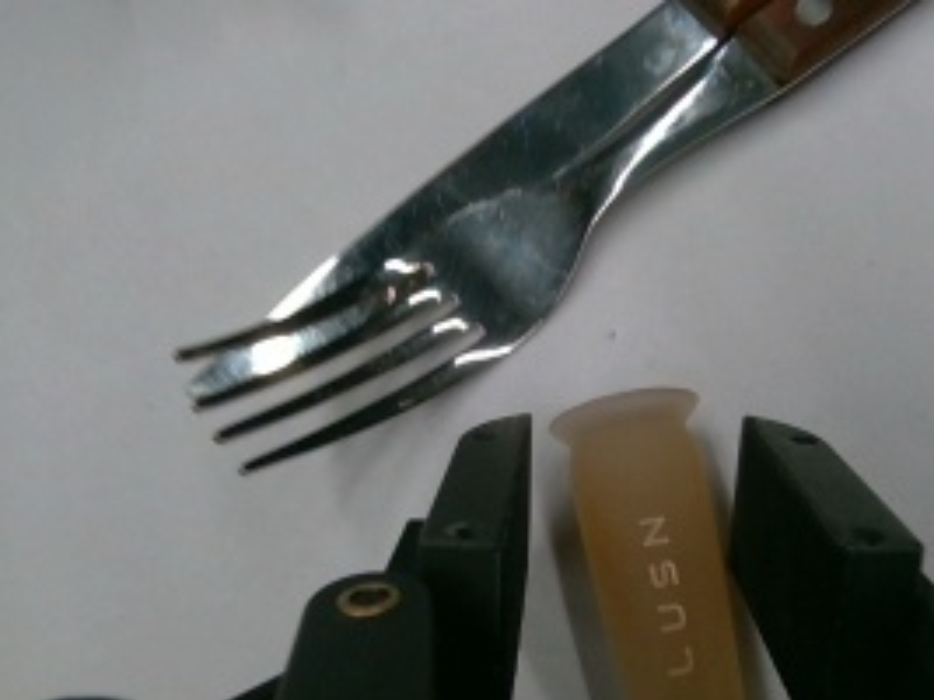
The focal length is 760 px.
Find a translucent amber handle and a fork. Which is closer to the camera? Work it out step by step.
Translucent amber handle: pixel (659, 614), depth ≈ 8.6 cm
Fork: pixel (397, 299), depth ≈ 12.1 cm
Depths: 8.6 < 12.1
Closer: translucent amber handle
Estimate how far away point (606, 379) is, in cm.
11.9
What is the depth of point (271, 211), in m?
0.131
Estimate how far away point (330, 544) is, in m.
0.113
